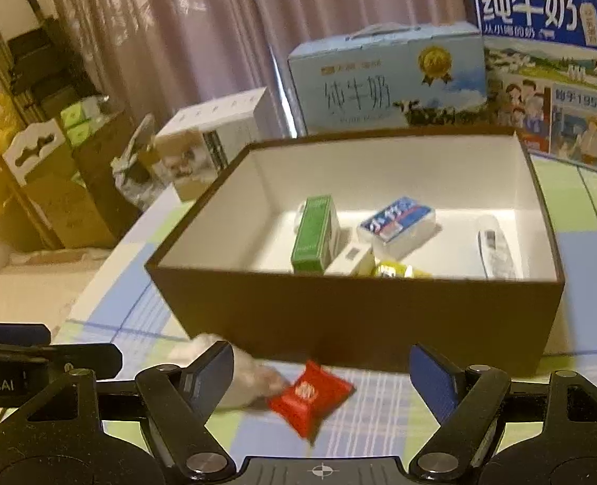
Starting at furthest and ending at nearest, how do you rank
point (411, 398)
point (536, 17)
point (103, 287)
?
point (103, 287), point (536, 17), point (411, 398)

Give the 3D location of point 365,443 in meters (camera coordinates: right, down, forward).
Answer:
(0.051, 0.158, 0.280)

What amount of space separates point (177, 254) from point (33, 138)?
1.38 meters

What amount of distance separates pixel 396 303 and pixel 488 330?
71mm

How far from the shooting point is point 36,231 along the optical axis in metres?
1.34

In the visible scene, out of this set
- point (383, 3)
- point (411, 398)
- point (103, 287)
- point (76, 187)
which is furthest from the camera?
point (383, 3)

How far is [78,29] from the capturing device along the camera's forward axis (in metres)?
1.56

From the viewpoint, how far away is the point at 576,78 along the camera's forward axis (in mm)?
407

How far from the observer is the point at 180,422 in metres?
0.07

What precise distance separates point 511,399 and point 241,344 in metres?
0.32

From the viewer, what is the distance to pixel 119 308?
0.50 meters

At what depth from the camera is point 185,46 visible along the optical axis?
1.49m

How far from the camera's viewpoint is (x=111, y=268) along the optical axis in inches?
23.07

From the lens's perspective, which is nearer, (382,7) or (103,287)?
(103,287)

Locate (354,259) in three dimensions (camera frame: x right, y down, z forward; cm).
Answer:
(5.6, 1.7, 39.5)

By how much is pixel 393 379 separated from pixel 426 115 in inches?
14.94

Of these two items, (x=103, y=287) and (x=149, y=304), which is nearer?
(x=149, y=304)

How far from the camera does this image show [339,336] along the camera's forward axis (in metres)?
0.31

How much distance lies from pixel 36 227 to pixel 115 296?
3.521 feet

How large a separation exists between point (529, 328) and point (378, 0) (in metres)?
1.36

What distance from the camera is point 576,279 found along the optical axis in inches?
13.23

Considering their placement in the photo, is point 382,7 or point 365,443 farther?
point 382,7

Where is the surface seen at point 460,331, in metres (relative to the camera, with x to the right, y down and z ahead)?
(0.116, 0.064, 0.262)
